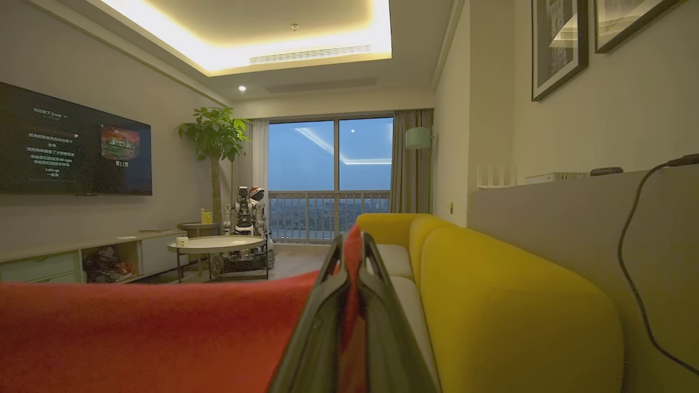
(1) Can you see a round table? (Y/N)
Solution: Y.
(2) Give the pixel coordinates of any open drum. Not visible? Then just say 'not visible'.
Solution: not visible
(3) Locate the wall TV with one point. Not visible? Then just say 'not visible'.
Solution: column 71, row 144
